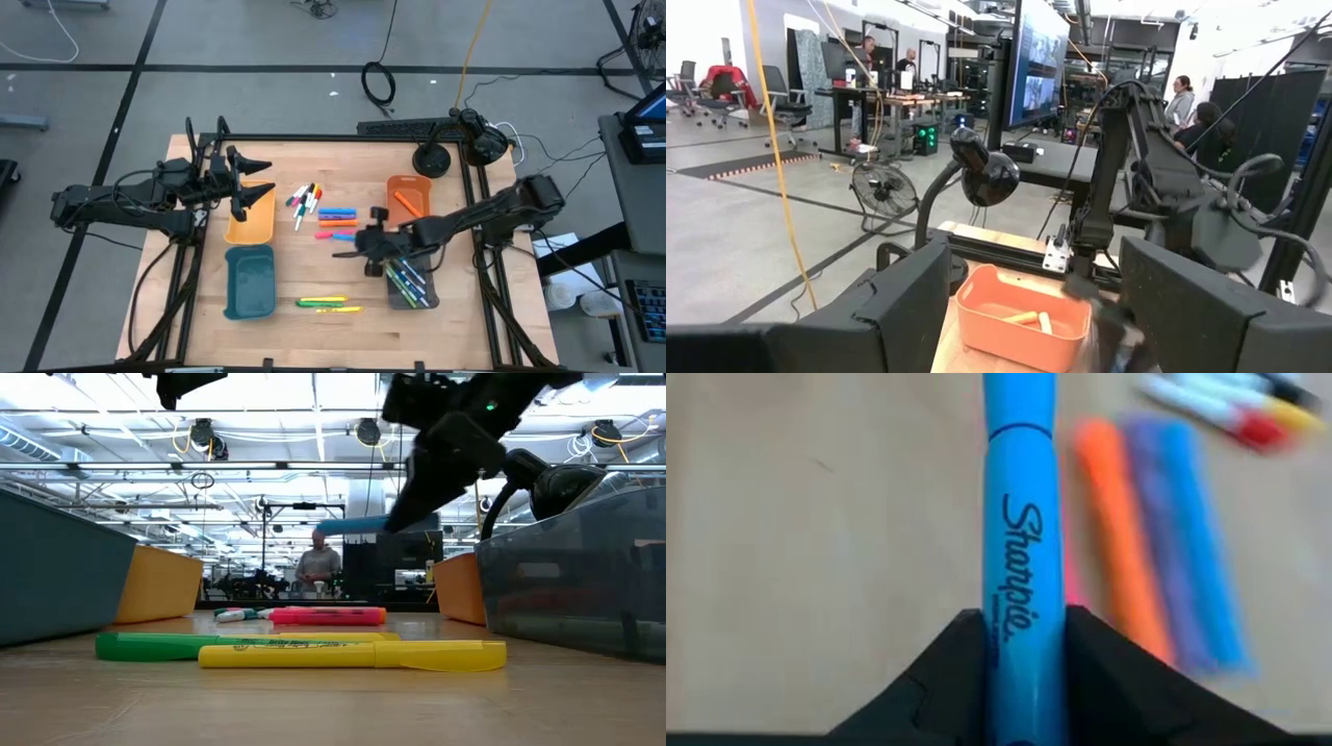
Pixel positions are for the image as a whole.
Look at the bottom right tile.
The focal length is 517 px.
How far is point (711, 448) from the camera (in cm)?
20.4
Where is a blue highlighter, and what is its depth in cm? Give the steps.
Location: (1020, 555)
Endpoints: (983, 581), (1064, 578)
Apparent size = sqrt((1064 - 983)^2 + (581 - 578)^2) = 81 px
Physical size: about 1.6 cm
Distance from the camera = focal length * physical size / apparent size = 517 * 1.6 / 81 = 10.2 cm
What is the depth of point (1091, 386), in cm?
26.0
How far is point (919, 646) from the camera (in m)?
0.199
